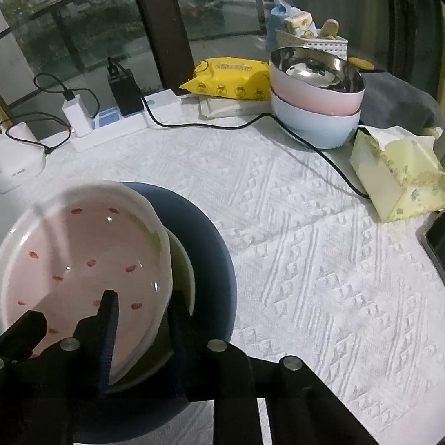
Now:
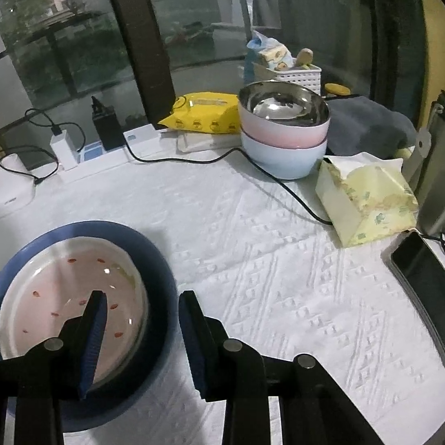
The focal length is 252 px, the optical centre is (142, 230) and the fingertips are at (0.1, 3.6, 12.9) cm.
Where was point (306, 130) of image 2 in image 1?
[342, 97]
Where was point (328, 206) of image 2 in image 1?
[364, 179]
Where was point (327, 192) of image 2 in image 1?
[363, 163]
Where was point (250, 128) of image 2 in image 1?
[283, 92]
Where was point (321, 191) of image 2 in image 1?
[356, 163]
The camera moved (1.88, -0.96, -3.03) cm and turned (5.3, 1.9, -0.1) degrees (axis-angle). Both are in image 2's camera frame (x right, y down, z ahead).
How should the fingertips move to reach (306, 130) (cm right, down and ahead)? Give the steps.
Match in image 1: (342, 97)
Lens distortion: too large to triangulate
Estimated depth: about 20.5 cm
Right of the camera: about 17.0 cm
Down from the camera: about -10.3 cm
Offset = (right, down, depth) - fingertips = (17.0, -10.3, 20.5) - (0.1, 3.6, 12.9) = (16.9, -13.9, 7.6) cm
Between the fingers? no
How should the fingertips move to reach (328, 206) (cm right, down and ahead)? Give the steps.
Match in image 1: (364, 179)
Lens distortion: too large to triangulate
Estimated depth: about 22.4 cm
Right of the camera: about 20.7 cm
Down from the camera: about -2.7 cm
Offset = (right, down, depth) - fingertips = (20.7, -2.7, 22.4) - (0.1, 3.6, 12.9) = (20.6, -6.3, 9.5) cm
Between the fingers? no
